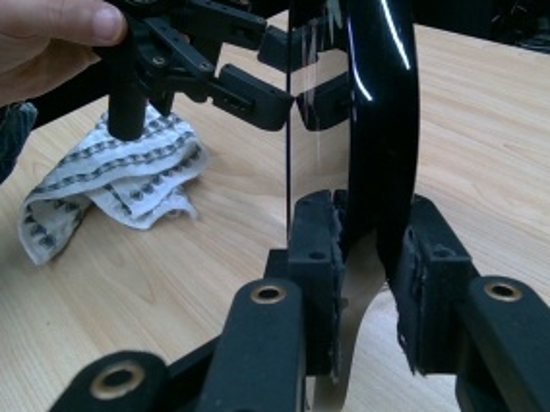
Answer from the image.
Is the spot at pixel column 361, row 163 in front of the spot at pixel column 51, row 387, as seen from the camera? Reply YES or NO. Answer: YES
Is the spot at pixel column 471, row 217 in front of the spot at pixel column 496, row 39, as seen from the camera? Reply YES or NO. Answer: YES
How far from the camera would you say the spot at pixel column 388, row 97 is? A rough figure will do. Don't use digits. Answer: seven centimetres
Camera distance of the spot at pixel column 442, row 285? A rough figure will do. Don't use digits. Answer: seven centimetres
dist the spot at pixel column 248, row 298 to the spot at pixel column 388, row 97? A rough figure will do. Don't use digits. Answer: four centimetres
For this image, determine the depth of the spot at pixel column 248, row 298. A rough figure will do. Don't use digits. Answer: seven centimetres
